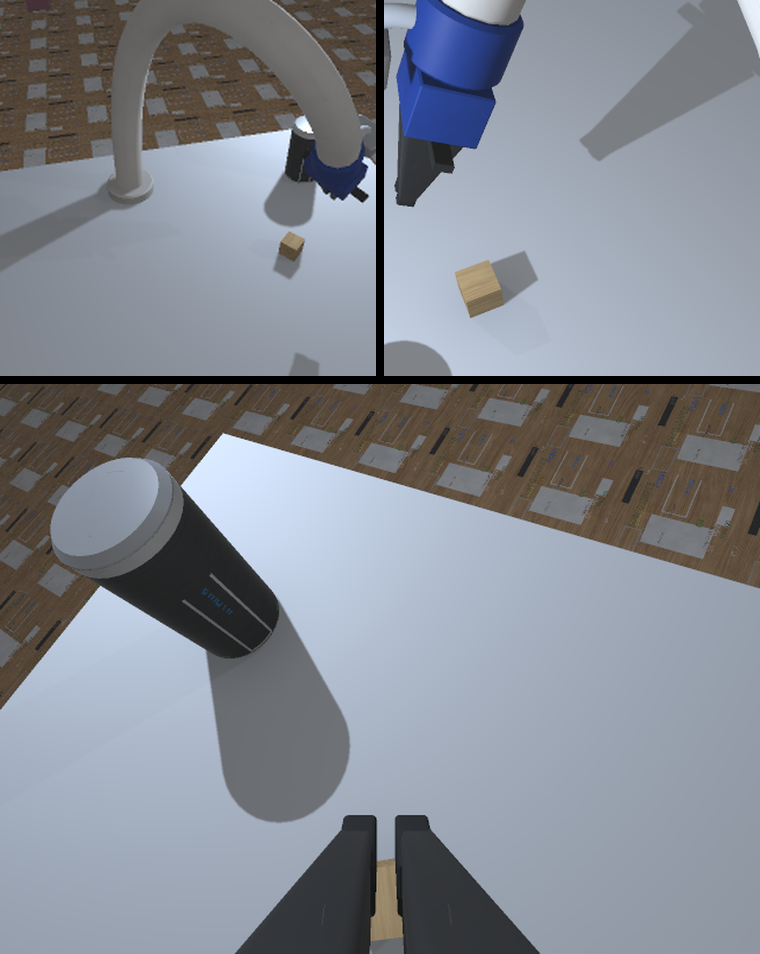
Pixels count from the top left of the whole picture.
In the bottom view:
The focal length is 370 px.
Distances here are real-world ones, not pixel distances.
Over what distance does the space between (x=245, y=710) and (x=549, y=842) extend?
20.7 cm

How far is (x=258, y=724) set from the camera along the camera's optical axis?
0.255 m

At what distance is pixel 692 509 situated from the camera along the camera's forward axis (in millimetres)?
1081

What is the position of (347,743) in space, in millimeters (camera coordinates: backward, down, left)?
(-239, 48, 21)

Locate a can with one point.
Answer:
(163,557)

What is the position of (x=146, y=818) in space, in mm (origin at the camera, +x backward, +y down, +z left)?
(-248, 100, 157)

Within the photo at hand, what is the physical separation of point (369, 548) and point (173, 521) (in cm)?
14.6

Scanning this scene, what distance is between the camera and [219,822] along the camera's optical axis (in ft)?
0.781

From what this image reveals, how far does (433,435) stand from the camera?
137.4cm

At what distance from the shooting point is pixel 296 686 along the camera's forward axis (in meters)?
0.260

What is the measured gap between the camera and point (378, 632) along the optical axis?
0.858 feet

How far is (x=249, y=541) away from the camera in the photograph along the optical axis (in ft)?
1.031

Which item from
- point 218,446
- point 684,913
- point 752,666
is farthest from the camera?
point 218,446

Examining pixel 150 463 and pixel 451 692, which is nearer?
pixel 150 463

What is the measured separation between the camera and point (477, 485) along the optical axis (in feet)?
4.134

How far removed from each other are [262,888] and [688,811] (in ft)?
0.785

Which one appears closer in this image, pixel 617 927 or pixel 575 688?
pixel 617 927

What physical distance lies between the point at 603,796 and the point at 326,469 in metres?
0.322
